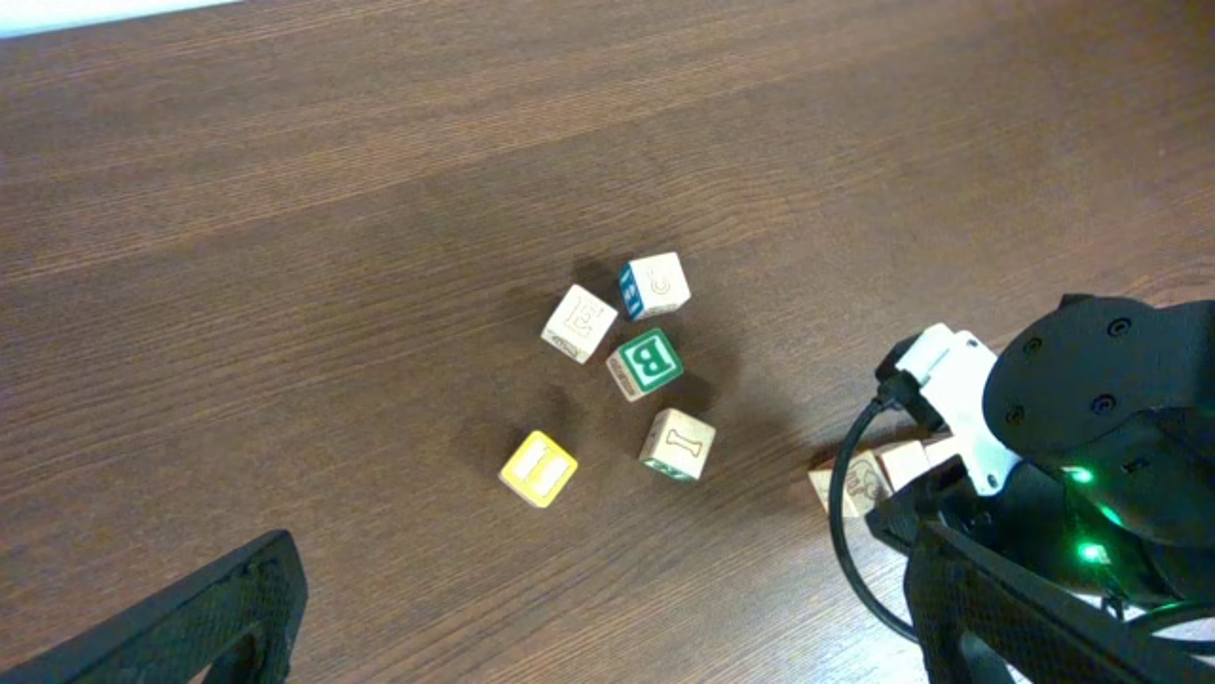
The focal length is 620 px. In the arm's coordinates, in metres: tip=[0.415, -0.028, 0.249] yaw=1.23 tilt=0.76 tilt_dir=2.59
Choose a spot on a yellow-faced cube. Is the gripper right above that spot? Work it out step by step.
Yellow-faced cube: at (538, 472)
Spot straight below the gripper: (511, 534)
Gap right in the image ≈ 0.010 m
Gap up in the image ≈ 0.031 m
Image right, in the arm's axes = (cos(yaw), sin(yaw)) = (cos(1.23), sin(1.23)) = (0.334, 0.942)
Image up, in the arm's axes = (-sin(yaw), cos(yaw)) = (-0.942, 0.334)
Move = gap right * image right + gap up * image up = 0.010 * (0.334, 0.942) + 0.031 * (-0.942, 0.334) = (-0.026, 0.020) m
Target = tip + move = (0.415, -0.028) + (-0.026, 0.020) = (0.389, -0.008) m
Distance to move = sqrt((-0.026)^2 + 0.020^2) = 0.033 m
Lined up (within 0.02 m)? 0.033 >= 0.02, so no
